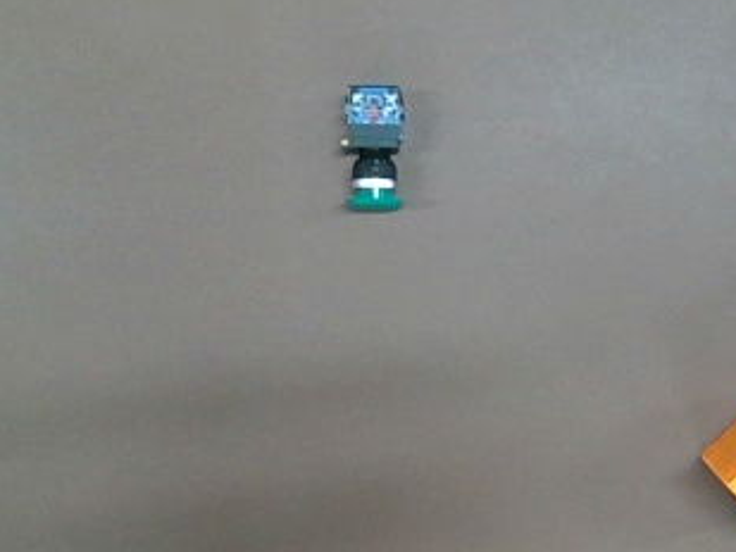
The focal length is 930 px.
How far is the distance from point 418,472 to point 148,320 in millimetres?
216

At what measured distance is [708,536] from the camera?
620mm

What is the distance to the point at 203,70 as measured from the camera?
639 mm

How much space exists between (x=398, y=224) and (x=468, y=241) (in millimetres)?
48

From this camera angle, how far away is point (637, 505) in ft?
2.051

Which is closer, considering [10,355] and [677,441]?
[677,441]

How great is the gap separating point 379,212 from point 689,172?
0.209 meters

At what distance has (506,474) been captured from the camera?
635mm

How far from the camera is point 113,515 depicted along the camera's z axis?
0.673 meters

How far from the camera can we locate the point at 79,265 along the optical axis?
0.661 metres

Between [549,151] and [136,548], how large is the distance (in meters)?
0.406

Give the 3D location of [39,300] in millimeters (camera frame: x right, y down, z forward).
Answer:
(-227, 19, 667)

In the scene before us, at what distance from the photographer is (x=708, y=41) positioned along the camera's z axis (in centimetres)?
59.5

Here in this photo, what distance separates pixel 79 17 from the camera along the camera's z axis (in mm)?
647

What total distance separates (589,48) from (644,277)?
0.156m

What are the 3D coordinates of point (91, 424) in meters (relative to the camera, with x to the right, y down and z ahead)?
(-0.194, 0.107, 0.669)

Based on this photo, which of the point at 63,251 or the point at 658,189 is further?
the point at 63,251

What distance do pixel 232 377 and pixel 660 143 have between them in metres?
0.333

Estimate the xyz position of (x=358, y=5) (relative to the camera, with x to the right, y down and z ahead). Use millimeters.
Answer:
(-5, -176, 623)

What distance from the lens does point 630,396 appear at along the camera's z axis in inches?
24.41

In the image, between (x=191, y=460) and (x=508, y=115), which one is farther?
(x=191, y=460)
